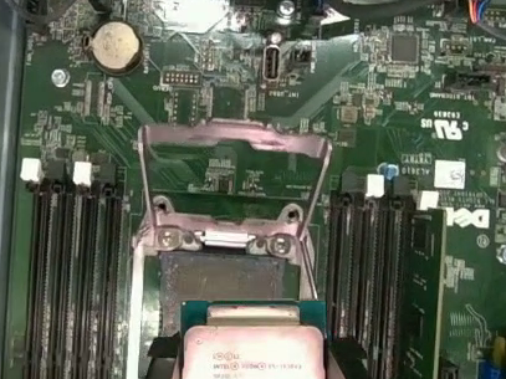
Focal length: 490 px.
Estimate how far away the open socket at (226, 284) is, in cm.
20.6
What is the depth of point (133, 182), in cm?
21.2
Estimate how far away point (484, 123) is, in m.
0.21
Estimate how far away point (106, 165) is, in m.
0.19
